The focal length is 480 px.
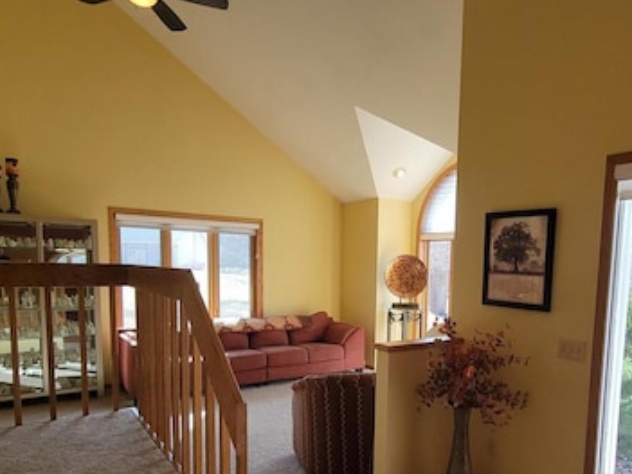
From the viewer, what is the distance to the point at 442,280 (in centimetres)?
623

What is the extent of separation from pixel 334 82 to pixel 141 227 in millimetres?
2786

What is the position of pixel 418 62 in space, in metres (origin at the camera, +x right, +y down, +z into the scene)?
(0.80, -1.29, 3.78)

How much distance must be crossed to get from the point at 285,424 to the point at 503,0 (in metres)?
3.51

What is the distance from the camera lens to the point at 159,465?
80.2 inches

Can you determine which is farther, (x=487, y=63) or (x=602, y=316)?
(x=487, y=63)

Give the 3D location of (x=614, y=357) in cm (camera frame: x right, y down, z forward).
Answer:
(147, 59, 213)

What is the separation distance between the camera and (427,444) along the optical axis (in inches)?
106

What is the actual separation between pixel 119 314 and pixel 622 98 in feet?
16.9

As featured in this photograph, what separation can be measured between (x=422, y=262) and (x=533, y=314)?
3672mm

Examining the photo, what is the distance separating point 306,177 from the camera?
683 centimetres

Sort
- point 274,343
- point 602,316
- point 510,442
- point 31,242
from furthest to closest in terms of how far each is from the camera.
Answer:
1. point 274,343
2. point 31,242
3. point 510,442
4. point 602,316

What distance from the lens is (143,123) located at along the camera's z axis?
579cm

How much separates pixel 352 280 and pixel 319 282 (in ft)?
1.55

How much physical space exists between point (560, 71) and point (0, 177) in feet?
16.2

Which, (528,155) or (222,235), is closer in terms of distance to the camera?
(528,155)

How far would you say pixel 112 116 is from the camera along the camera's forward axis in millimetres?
5628

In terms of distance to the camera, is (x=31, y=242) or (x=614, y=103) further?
(x=31, y=242)

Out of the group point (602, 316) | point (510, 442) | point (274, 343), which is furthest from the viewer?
point (274, 343)

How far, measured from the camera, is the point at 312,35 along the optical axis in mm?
4245

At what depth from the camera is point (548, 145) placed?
7.96 feet

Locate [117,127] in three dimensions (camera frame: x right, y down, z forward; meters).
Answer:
(-2.10, -1.12, 5.65)

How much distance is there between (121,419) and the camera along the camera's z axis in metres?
2.65
